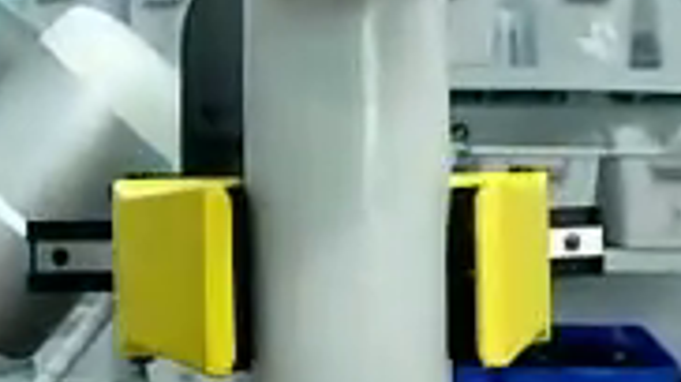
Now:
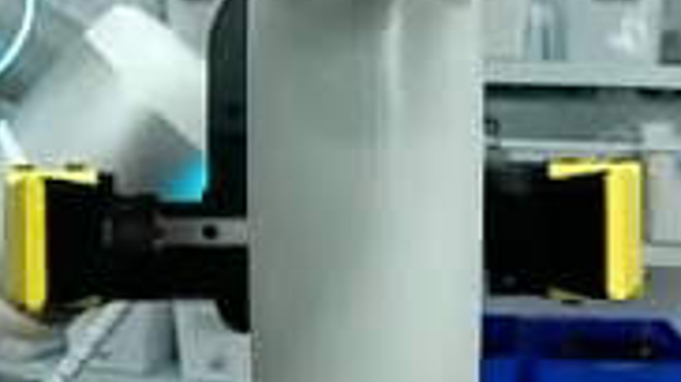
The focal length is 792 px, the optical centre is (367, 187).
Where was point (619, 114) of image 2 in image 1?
[591, 118]
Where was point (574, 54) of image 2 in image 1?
[543, 58]
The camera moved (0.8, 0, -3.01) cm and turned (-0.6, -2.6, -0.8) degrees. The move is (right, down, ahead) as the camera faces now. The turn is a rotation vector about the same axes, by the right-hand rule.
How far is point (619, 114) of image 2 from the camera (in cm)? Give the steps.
In image 1: (591, 118)
Lens distortion: too large to triangulate
Depth by eye ~ 211.5 cm
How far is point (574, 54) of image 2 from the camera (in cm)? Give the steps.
In image 1: (543, 58)
Lens distortion: too large to triangulate
Depth by eye ~ 184.9 cm
